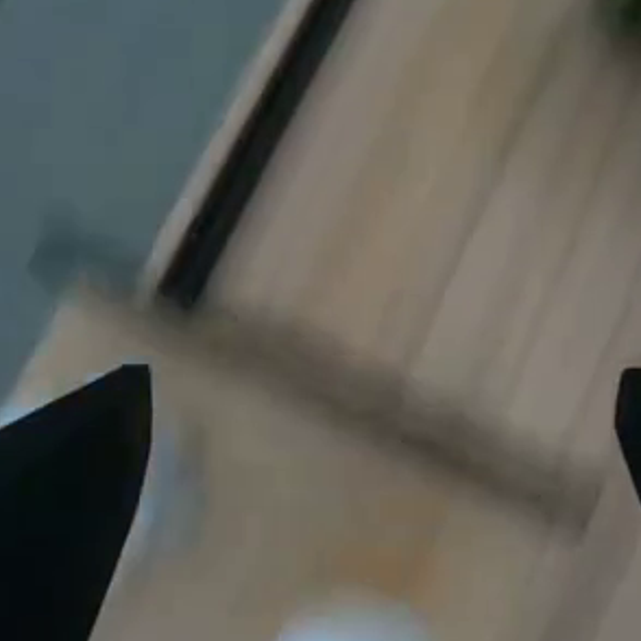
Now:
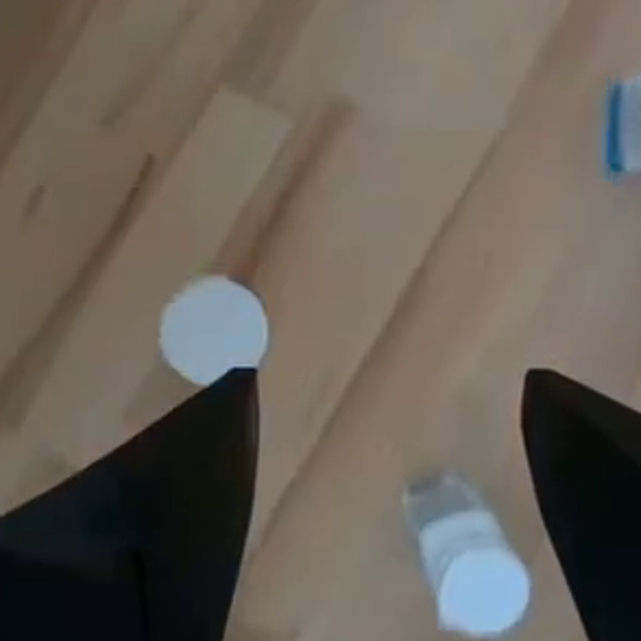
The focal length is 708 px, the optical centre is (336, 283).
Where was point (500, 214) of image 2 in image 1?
out of view
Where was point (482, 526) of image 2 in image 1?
out of view
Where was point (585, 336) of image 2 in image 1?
out of view
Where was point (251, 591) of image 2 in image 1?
out of view
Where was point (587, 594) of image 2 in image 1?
on the gripper
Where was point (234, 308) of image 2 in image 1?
out of view
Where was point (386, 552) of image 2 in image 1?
out of view
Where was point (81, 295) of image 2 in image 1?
out of view
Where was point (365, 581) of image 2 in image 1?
out of view
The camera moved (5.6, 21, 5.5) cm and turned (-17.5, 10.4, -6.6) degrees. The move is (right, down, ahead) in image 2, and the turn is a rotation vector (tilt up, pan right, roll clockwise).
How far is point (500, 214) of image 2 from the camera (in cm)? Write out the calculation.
In image 1: out of view, so can't triangulate
Estimated depth: about 37.1 cm
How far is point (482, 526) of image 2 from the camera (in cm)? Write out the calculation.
In image 1: out of view, so can't triangulate
Estimated depth: about 31.4 cm
